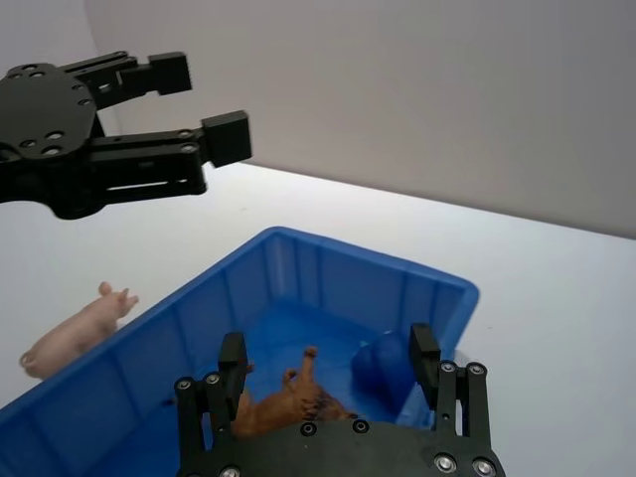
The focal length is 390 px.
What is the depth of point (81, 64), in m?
0.18
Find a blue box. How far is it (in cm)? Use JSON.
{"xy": [294, 288], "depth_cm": 35.7}
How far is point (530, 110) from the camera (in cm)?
43.5
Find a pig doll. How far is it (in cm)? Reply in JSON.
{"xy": [89, 327], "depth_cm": 29.0}
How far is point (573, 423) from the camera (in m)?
0.26
